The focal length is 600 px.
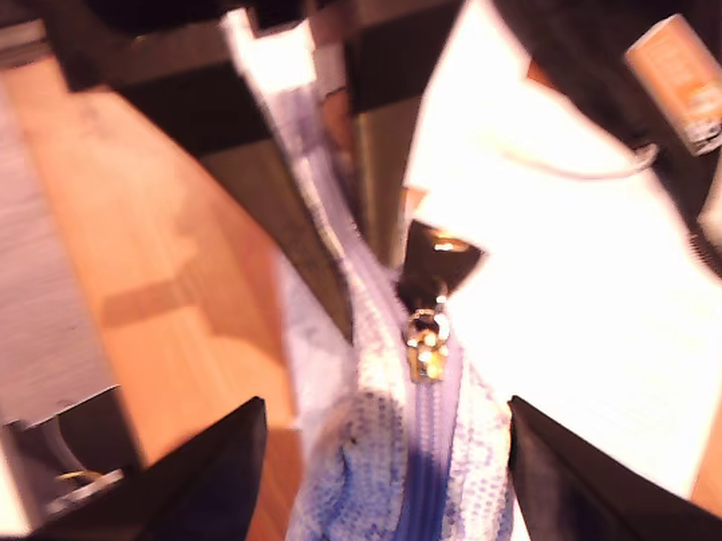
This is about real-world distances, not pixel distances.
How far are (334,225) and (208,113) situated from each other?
37 millimetres

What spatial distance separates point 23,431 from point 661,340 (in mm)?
372

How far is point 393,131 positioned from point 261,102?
0.029 metres

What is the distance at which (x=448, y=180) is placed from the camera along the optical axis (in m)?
0.410

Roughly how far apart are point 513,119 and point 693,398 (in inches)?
8.60

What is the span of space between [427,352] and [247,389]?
0.241 m

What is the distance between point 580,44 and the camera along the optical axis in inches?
17.47

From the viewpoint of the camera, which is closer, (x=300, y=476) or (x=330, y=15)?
(x=330, y=15)

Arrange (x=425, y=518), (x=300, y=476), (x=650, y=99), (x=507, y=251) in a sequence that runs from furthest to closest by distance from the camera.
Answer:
1. (x=650, y=99)
2. (x=507, y=251)
3. (x=300, y=476)
4. (x=425, y=518)

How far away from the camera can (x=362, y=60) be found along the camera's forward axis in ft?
0.382

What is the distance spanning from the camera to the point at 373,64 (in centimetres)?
11.8

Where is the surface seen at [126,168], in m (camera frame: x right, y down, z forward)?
(-0.152, -0.067, 0.402)

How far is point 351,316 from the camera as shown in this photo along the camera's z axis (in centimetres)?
14.0

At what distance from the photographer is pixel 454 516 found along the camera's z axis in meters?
0.119

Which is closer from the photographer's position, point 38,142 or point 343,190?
point 343,190

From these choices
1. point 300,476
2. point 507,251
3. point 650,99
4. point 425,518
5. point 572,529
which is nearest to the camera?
point 572,529

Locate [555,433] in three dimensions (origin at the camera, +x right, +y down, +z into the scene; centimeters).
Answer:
(3.5, 3.0, 10.9)

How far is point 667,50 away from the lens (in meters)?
0.447

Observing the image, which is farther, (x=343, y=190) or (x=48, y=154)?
(x=48, y=154)

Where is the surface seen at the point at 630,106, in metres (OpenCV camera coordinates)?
(0.185, -0.113, 0.418)

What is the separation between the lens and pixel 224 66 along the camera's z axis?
0.109m

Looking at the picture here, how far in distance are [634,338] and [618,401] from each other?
4.3 centimetres

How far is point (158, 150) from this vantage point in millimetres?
409
